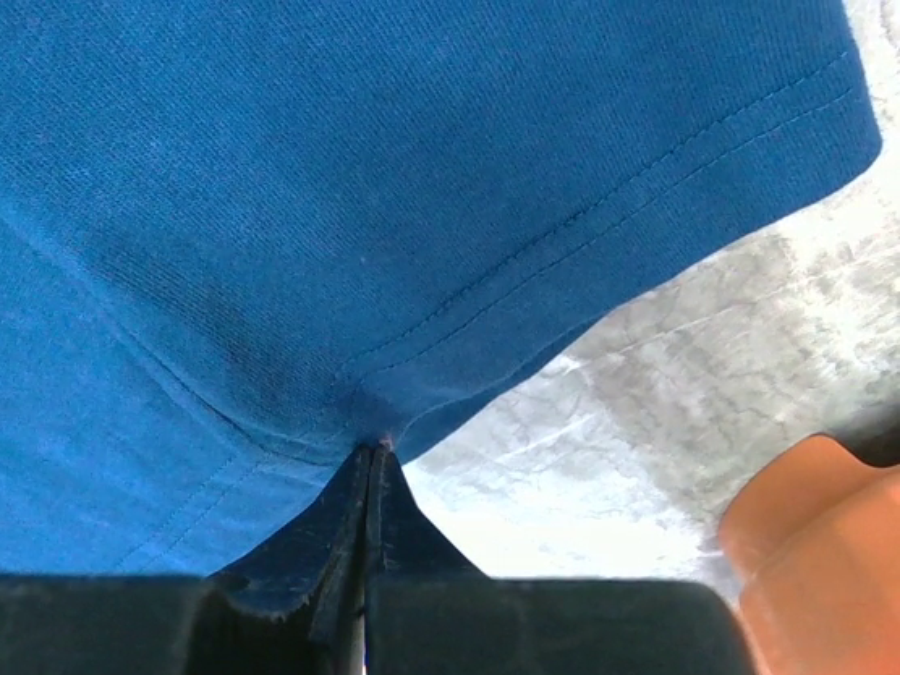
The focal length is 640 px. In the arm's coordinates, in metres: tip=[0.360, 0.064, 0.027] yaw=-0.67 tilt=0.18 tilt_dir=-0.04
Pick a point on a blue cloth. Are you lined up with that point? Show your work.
Blue cloth: at (193, 246)
Going straight down, the gripper lands at: (368, 438)
Gap right in the image ≈ -0.028 m
Gap up in the image ≈ 0.059 m
Image right, in the arm's axes = (cos(yaw), sin(yaw)) = (cos(-0.67), sin(-0.67)) = (0.784, -0.621)
Image up, in the arm's axes = (-sin(yaw), cos(yaw)) = (0.621, 0.784)
Move = gap right * image right + gap up * image up = -0.028 * (0.784, -0.621) + 0.059 * (0.621, 0.784) = (0.015, 0.064) m
Target = tip + move = (0.360, 0.064) + (0.015, 0.064) = (0.375, 0.128) m
Length of the move = sqrt(0.015^2 + 0.064^2) = 0.066 m
Lined up (within 0.02 m)? 0.066 >= 0.02, so no
